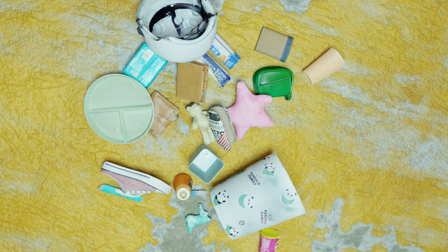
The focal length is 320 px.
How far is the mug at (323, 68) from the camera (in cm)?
109.8
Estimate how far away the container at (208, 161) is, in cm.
107.2
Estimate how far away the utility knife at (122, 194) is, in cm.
110.3
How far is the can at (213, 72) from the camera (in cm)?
104.7
